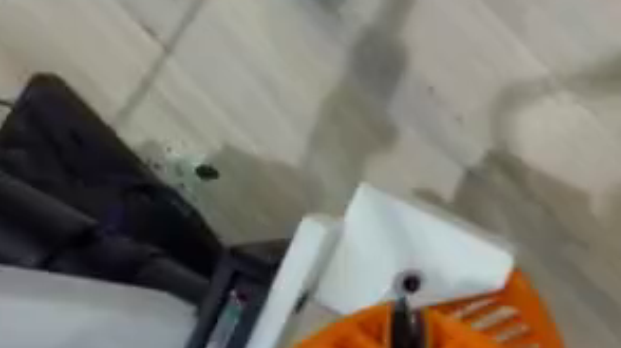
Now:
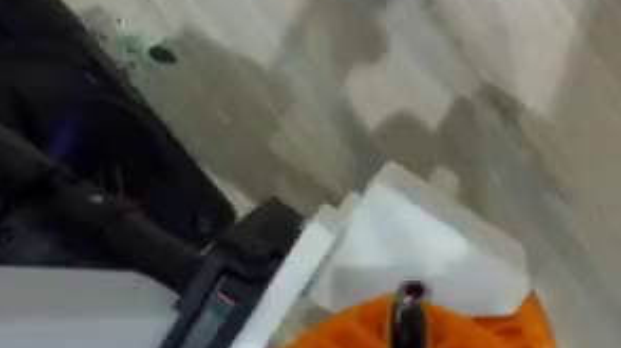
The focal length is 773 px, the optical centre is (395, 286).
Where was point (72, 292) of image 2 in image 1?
[102, 292]
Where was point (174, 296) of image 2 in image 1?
[192, 307]
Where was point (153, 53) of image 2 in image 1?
[198, 172]
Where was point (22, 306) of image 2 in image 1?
[56, 293]
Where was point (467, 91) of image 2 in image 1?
[474, 160]
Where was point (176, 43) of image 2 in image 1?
[216, 159]
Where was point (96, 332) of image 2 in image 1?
[122, 325]
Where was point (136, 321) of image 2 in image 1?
[159, 319]
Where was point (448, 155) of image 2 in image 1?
hidden
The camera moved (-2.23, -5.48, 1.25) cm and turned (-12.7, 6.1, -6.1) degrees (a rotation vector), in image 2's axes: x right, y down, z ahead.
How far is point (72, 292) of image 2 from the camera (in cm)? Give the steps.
Match in image 1: (102, 292)
Lens distortion: small
Corrected for the turn = (102, 292) rotated by (12.7, -6.1, 6.1) degrees = (4, 75)
Disparity in y = 75 - 292 = -217 px
Pixels from centre = 75 - 286 = -211 px
Depth = (focal length * move down - pixels from centre * move ahead) / disparity = (773 * (-5.48) - (-211) * 1.25) / (-217) = (-4236.04 - (-263.75)) / (-217) = -3972.29 / (-217) = 18.3 cm
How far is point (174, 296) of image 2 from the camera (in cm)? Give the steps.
Match in image 1: (192, 307)
Lens distortion: small
Corrected for the turn = (192, 307) rotated by (12.7, -6.1, 6.1) degrees = (104, 104)
Disparity in y = 104 - 296 = -192 px
Pixels from centre = 104 - 286 = -182 px
Depth = (focal length * move down - pixels from centre * move ahead) / disparity = (773 * (-5.48) - (-182) * 1.25) / (-192) = (-4236.04 - (-227.5)) / (-192) = -4008.54 / (-192) = 20.9 cm
